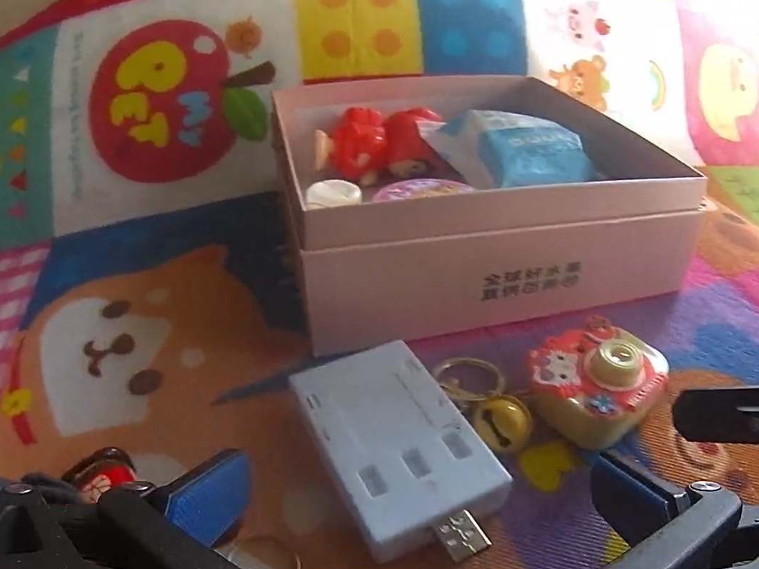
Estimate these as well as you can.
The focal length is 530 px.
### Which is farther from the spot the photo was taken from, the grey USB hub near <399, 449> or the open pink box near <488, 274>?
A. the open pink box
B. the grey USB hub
A

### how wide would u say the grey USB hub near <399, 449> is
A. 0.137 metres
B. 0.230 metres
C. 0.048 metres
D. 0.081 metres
C

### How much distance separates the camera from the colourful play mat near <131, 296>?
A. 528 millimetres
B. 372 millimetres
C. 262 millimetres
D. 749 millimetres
C

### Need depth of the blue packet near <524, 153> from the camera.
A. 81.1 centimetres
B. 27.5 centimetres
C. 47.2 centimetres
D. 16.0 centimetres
B

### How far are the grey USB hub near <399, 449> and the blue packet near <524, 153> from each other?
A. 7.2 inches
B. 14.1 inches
A

